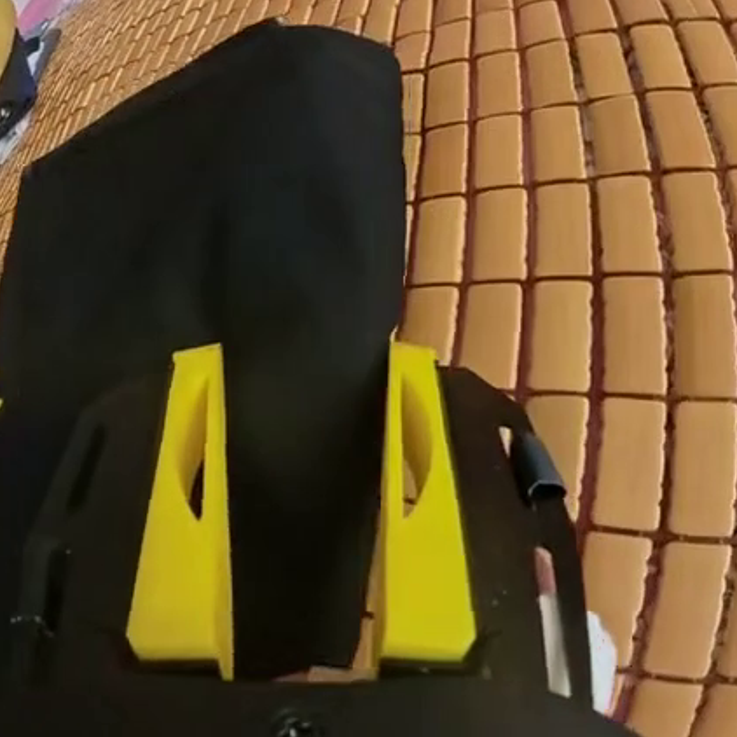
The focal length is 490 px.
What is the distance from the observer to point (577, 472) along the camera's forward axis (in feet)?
0.442

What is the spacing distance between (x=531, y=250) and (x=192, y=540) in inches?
5.52

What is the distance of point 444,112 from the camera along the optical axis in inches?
7.66

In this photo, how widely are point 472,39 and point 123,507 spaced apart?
0.241 m

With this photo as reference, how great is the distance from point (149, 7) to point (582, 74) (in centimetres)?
50.2

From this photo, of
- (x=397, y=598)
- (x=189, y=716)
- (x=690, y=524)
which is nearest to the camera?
(x=189, y=716)

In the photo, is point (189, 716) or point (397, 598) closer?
point (189, 716)

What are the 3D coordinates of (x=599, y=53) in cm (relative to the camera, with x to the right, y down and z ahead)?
(10.0, -12.7, 16.8)

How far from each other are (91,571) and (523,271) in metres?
0.149

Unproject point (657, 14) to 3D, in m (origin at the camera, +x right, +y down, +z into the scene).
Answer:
(0.131, -0.148, 0.159)

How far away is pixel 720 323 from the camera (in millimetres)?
126

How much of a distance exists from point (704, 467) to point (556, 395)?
0.049 m

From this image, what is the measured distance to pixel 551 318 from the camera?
5.97 inches

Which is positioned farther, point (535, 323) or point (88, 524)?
point (535, 323)

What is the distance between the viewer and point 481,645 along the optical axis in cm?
6.1

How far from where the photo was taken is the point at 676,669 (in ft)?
0.346

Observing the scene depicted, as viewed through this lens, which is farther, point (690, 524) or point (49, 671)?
point (690, 524)

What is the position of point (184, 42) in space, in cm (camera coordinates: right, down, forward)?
(-15.2, -28.3, 34.6)

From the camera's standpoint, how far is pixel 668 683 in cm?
10.5

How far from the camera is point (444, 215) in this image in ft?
0.592

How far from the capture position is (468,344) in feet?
0.531

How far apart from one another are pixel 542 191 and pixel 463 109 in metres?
0.057

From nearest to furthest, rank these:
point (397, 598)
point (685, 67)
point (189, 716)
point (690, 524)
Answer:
point (189, 716)
point (397, 598)
point (690, 524)
point (685, 67)
